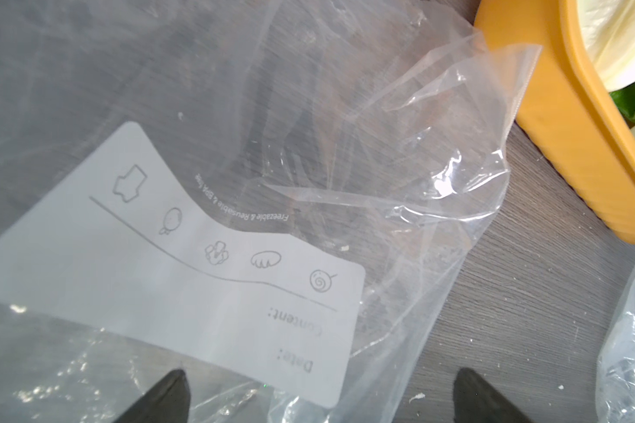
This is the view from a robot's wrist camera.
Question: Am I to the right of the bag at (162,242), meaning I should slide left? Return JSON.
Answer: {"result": true}

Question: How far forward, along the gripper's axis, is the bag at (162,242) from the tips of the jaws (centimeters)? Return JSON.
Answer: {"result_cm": 5.9}

